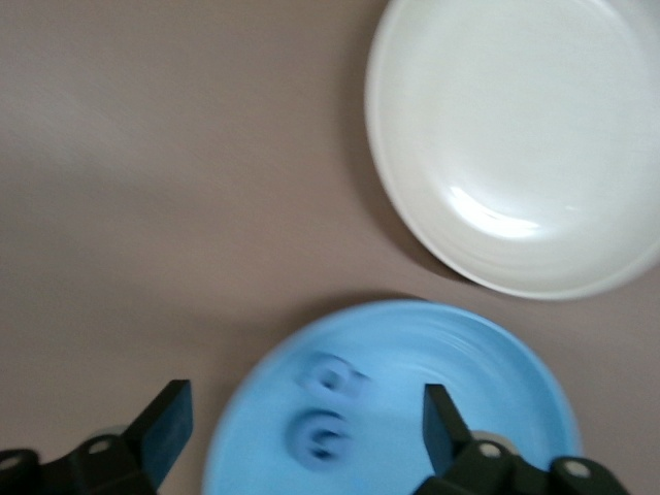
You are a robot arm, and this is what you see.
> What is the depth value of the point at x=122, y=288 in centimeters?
about 20.7 centimeters
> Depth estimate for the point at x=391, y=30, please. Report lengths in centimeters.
about 20.5 centimeters
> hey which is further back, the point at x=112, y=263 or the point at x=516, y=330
the point at x=516, y=330
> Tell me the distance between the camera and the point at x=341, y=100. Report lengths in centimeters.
about 21.9 centimeters
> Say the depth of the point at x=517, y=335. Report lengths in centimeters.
about 24.1 centimeters
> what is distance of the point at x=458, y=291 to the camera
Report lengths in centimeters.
about 23.4 centimeters
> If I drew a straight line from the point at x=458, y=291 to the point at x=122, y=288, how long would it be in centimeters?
about 18.5 centimeters
